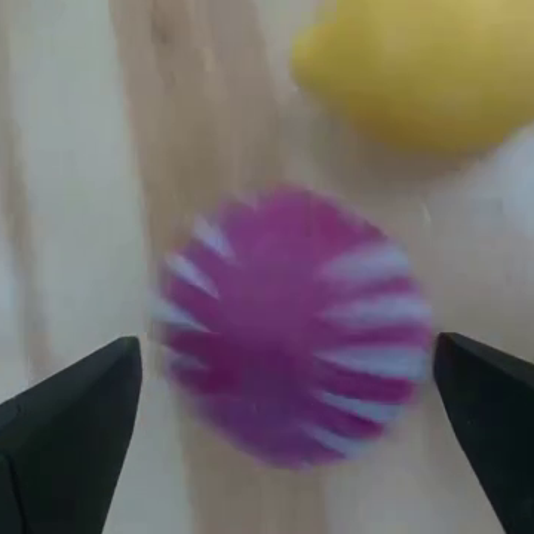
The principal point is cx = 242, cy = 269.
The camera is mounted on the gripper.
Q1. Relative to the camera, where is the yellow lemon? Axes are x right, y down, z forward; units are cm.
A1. [3.3, -3.3, 7.9]

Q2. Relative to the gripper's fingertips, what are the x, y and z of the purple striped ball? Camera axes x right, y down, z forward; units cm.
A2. [-0.1, -1.1, -1.9]

